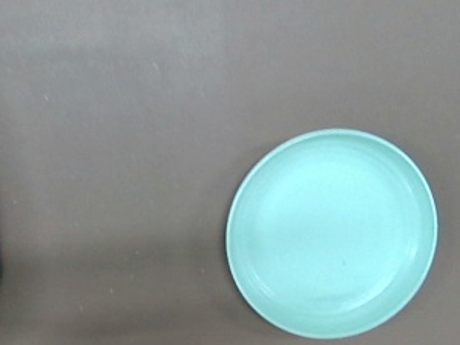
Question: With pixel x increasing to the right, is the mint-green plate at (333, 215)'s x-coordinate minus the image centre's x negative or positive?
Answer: positive

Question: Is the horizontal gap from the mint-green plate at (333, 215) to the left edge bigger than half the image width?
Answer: yes

